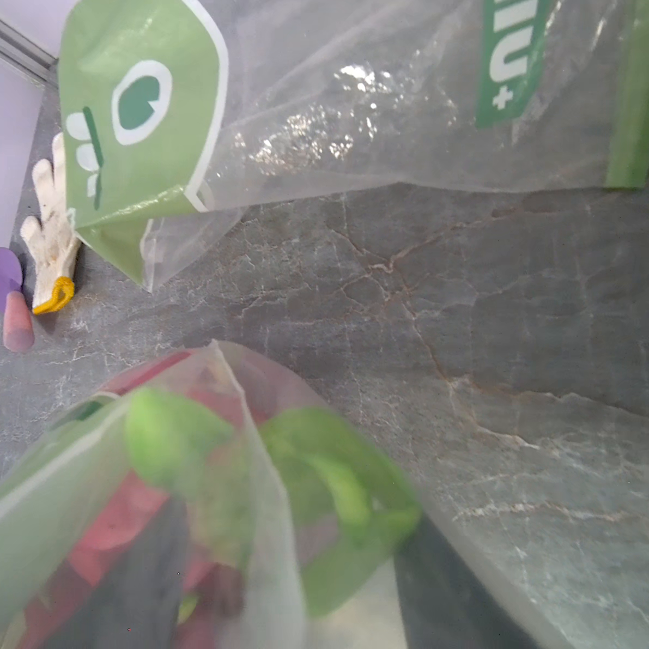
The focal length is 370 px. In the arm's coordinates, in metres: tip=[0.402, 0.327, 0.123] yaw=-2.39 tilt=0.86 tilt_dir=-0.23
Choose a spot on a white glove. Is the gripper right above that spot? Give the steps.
White glove: pixel (49, 236)
Spot straight below the gripper: (402, 465)
Gap right in the image ~ -0.382 m
Gap up in the image ~ 0.196 m
Image right, in the arm's axes = (cos(yaw), sin(yaw)) = (cos(-2.39), sin(-2.39)) = (-0.731, -0.683)
Image up, in the arm's axes = (-sin(yaw), cos(yaw)) = (0.683, -0.731)
Move = gap right * image right + gap up * image up = -0.382 * (-0.731, -0.683) + 0.196 * (0.683, -0.731) = (0.413, 0.118) m
New position = tip + move = (0.402, 0.327) + (0.413, 0.118) = (0.815, 0.445) m
Length of the move = sqrt(0.413**2 + 0.118**2) = 0.430 m
Lined up (within 0.02 m)? 0.430 >= 0.02, so no
